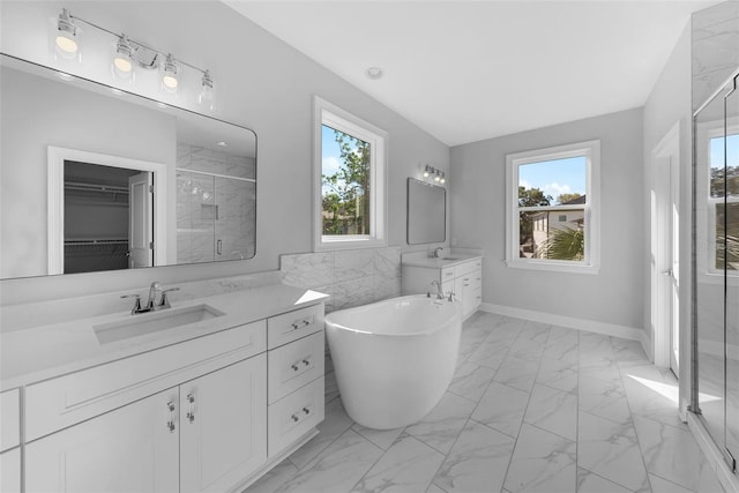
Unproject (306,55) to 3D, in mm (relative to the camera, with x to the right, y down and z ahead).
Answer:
(-489, -1481, 2191)

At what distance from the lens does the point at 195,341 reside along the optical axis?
1112 millimetres

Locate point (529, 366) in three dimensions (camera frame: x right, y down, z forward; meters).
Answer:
(1.47, 1.10, 2.59)

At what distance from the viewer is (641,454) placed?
5.16ft

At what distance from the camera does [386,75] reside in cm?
248

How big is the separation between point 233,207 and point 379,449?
1664 mm

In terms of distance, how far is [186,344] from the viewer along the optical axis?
1.08 m

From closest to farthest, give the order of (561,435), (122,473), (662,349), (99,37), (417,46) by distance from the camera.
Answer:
1. (122,473)
2. (99,37)
3. (561,435)
4. (417,46)
5. (662,349)

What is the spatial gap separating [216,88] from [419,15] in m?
1.35

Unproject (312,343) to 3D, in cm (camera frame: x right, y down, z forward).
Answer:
(-32, 55, 160)

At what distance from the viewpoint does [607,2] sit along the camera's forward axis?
67.9 inches

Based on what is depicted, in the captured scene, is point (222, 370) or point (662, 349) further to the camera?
point (662, 349)

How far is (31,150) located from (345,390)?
1861 mm

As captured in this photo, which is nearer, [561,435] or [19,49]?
[19,49]

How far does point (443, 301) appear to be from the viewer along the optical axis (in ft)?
7.97

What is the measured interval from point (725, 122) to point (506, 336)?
8.22ft

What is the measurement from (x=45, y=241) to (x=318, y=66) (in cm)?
205

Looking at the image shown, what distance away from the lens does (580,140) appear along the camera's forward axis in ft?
11.3

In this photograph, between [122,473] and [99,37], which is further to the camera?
[99,37]

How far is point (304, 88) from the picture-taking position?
7.12 feet

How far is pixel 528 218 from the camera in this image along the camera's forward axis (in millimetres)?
3918

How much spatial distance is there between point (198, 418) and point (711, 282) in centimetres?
276

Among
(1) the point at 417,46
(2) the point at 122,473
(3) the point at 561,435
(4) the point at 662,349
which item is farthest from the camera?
(4) the point at 662,349
